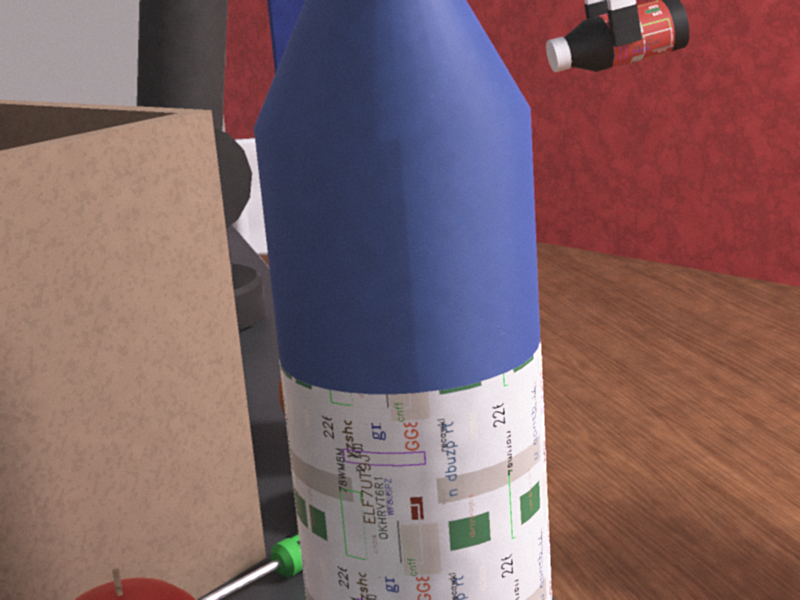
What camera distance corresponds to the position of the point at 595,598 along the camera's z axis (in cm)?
216.8

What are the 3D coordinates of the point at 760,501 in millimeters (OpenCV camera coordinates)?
(746, 417, 2471)

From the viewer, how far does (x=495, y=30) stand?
4.461 m

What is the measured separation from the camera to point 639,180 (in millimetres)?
4159

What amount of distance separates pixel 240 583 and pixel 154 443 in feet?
0.258

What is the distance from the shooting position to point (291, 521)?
62.0 centimetres

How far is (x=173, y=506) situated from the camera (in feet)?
1.754

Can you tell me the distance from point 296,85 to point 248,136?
18.099 feet

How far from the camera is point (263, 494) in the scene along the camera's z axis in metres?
0.653

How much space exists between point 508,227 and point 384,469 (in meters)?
0.084

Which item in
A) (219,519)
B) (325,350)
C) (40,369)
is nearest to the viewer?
(325,350)

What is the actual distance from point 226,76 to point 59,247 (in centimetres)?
546.2

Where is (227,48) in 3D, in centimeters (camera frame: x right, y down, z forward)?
(-82.6, -120.5, 571.6)

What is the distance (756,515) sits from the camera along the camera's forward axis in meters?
2.416

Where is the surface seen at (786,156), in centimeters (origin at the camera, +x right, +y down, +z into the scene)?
(120.7, -44.8, 372.6)

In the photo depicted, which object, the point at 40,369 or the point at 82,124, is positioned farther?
the point at 82,124

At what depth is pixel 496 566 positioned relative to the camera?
386mm

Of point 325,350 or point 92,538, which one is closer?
point 325,350

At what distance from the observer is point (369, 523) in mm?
378

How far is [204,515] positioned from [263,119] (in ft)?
0.805

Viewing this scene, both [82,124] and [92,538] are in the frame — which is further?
[82,124]

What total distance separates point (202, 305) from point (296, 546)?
12.4cm

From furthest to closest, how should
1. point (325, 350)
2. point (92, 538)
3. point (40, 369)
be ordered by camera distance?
1. point (92, 538)
2. point (40, 369)
3. point (325, 350)
